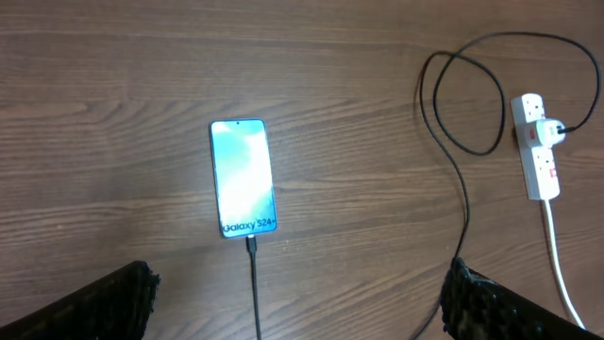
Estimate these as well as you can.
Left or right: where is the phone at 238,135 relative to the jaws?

left

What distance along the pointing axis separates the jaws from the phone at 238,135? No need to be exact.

around 32 cm

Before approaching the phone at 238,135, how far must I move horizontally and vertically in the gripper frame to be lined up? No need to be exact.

left by 9 cm, down by 7 cm

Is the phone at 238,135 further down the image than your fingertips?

no

